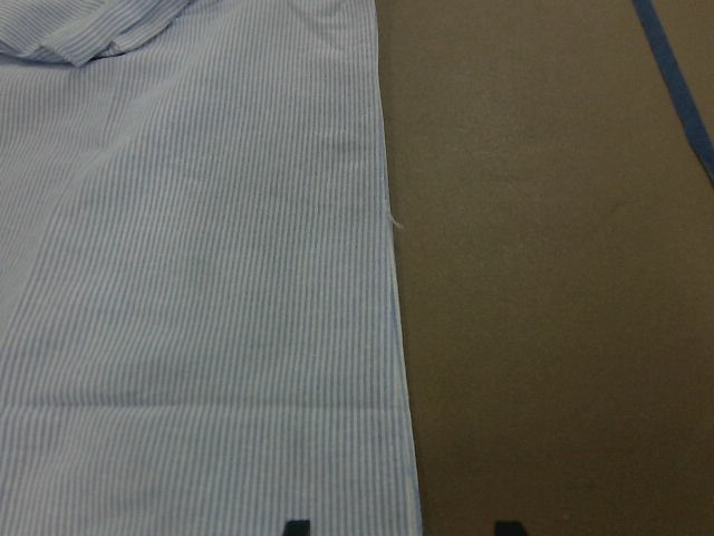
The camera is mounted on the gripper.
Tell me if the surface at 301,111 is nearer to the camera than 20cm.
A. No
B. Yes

A

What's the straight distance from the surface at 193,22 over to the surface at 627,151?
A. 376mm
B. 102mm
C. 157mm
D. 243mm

D

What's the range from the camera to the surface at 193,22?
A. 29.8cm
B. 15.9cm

A

